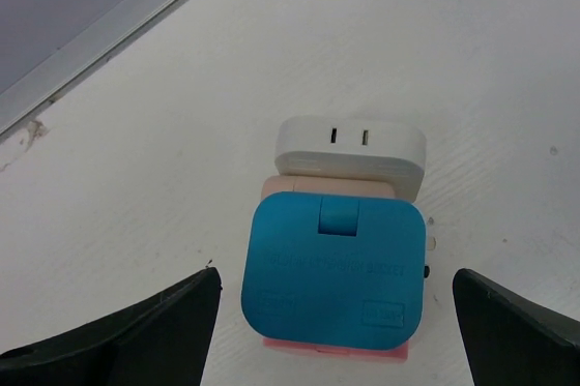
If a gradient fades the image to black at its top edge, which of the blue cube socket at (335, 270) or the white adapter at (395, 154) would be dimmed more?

the white adapter

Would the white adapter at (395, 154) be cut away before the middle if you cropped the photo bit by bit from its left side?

no

